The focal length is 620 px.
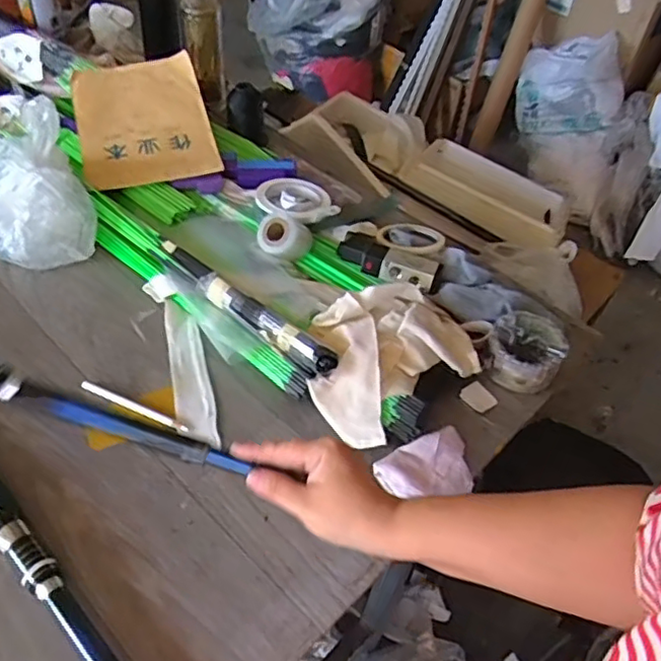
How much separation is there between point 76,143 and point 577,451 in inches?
37.49

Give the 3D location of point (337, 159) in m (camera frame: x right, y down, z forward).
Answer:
(0.012, -0.322, 1.173)

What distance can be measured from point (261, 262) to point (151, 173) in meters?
0.235

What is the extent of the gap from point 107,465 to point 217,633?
0.626 feet

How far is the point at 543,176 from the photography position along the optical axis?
7.746 feet

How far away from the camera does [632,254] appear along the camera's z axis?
2115 millimetres

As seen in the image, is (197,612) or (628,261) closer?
(197,612)

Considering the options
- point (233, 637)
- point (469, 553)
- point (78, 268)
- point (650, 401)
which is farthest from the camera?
point (650, 401)

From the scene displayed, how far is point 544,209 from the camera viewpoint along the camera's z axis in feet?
4.836

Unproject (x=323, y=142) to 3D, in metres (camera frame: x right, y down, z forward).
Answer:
(-0.013, -0.359, 1.188)

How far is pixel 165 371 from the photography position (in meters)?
0.682

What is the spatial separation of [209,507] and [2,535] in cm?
17.2

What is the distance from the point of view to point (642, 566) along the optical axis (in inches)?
13.77

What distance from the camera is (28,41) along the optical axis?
99.9 cm

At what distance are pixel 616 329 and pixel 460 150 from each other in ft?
2.898

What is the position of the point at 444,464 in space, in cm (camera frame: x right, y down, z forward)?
(11.3, 13.4, 61.9)

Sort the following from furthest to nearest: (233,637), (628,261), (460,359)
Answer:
1. (628,261)
2. (460,359)
3. (233,637)

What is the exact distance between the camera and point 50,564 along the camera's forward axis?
51.5 cm

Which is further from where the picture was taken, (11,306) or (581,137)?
(581,137)

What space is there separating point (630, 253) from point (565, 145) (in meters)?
0.473

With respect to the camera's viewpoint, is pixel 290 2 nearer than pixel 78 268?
No

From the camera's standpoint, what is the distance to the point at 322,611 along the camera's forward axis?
52.5 centimetres

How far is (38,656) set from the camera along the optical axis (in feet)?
1.619
